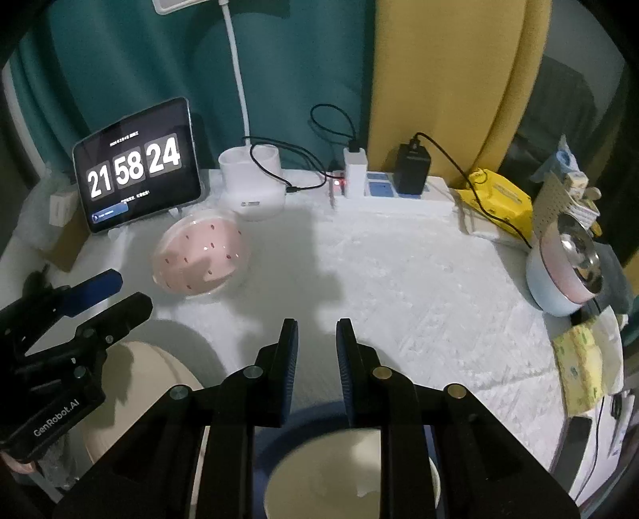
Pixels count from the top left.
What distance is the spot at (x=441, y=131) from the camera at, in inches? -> roughly 11.1 in
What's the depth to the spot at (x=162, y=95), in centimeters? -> roughly 26.5 cm
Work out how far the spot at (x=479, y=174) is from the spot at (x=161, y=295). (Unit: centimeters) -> roughly 48.2 cm
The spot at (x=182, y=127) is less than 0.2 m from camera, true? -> no
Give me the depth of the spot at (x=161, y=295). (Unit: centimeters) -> roughly 25.7 cm
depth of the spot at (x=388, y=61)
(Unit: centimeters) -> roughly 21.4 cm
